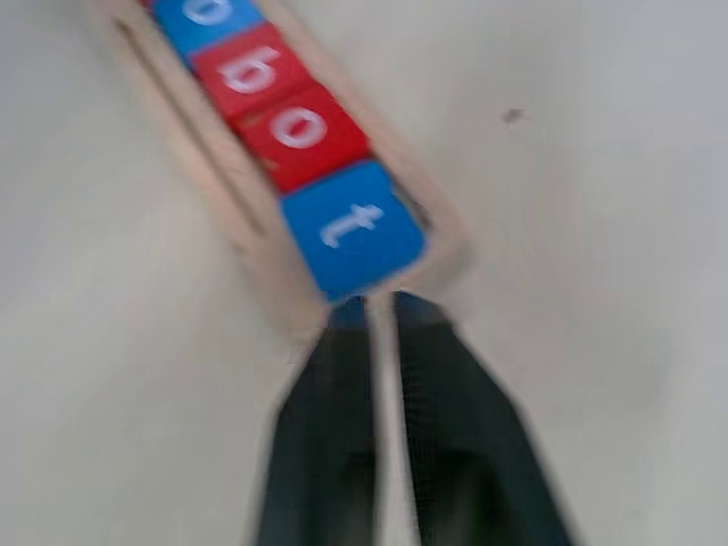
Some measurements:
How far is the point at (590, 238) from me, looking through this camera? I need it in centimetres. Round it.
Somewhere near 14 centimetres.
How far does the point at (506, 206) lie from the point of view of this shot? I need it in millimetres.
It's roughly 146 millimetres from the lens.
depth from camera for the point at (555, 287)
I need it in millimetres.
Close to 138 millimetres.
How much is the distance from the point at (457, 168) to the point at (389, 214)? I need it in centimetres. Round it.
I'd say 4 centimetres.
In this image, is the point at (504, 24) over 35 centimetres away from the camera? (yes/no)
No.
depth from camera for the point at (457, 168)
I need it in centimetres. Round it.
Depth: 15 centimetres.
